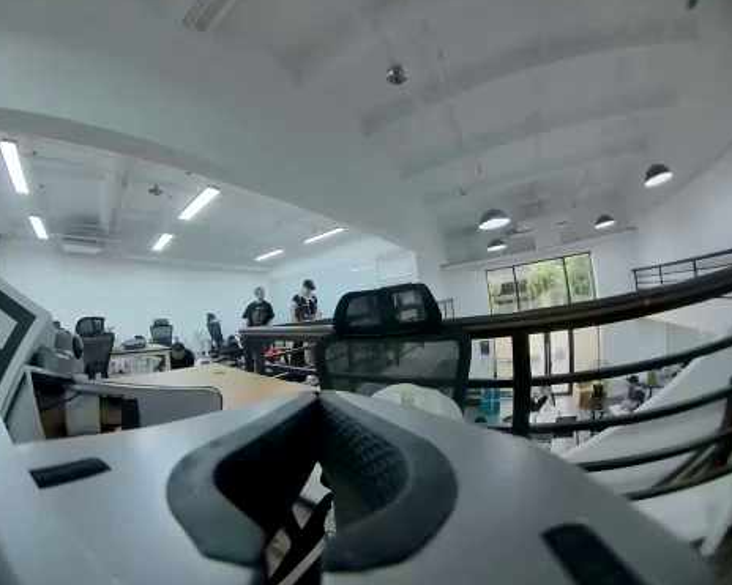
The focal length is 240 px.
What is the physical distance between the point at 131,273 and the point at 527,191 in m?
9.536

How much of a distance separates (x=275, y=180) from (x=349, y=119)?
186.6 centimetres

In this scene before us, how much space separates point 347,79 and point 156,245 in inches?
213.07

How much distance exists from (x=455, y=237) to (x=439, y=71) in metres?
4.389

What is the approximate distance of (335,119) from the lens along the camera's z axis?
104.91 inches

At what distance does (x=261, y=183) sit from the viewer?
1.754 m

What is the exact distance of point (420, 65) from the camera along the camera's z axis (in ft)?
7.044

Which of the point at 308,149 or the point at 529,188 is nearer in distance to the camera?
the point at 308,149

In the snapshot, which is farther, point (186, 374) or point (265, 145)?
point (265, 145)

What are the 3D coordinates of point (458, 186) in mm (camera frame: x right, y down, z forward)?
(1965, -2131, 4667)

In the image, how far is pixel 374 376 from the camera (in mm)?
814

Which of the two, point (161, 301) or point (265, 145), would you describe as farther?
point (161, 301)

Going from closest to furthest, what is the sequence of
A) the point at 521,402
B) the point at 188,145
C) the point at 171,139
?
the point at 521,402
the point at 171,139
the point at 188,145

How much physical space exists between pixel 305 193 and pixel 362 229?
136.0 centimetres

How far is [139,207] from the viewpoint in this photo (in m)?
3.472

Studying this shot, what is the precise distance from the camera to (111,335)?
1.455m

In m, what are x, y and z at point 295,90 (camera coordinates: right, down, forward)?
(-0.679, -2.248, 2.053)

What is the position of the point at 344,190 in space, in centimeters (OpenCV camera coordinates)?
(-23.3, -126.7, 279.3)

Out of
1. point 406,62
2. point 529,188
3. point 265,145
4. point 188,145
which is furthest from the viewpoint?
point 529,188

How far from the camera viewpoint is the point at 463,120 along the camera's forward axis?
122.06 inches

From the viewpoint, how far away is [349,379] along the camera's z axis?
81.9 centimetres

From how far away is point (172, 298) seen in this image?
490.9 cm

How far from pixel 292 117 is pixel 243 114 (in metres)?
0.656
